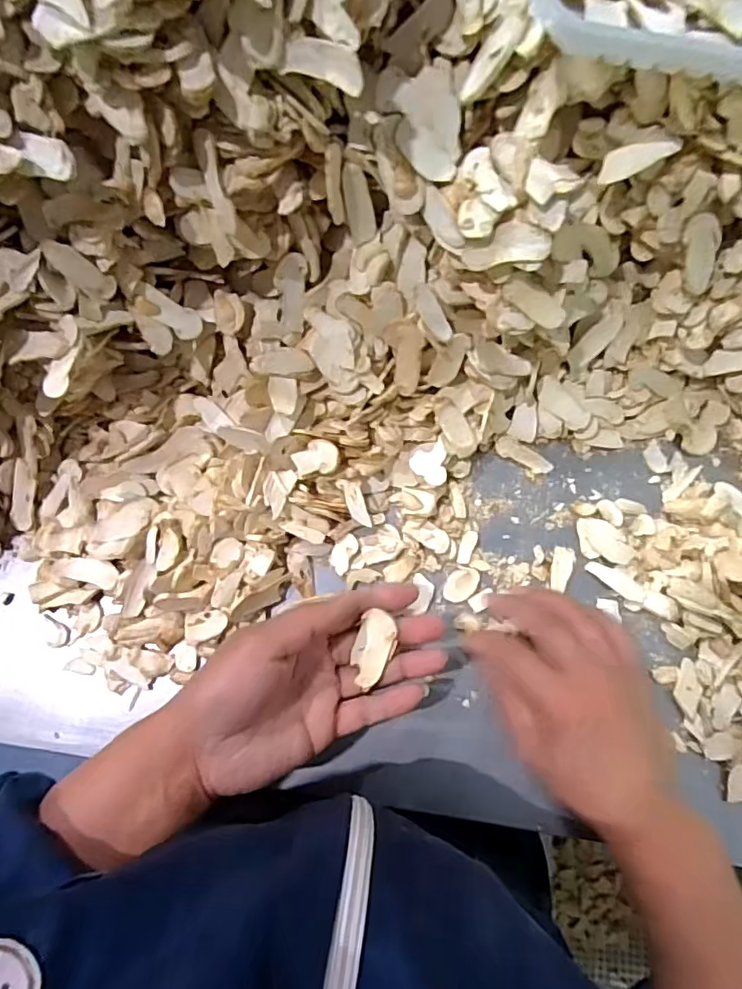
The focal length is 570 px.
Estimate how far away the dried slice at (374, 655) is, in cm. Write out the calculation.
Edges: (385, 612), (360, 690)
Real size ≈ 5.2 cm
Size in pixels = √((385 − 360)² + (690 − 612)²) = 82 px
Depth = focal length × real size ÷ size in pixels = 570 × 5.2 ÷ 82 = 36.1 cm
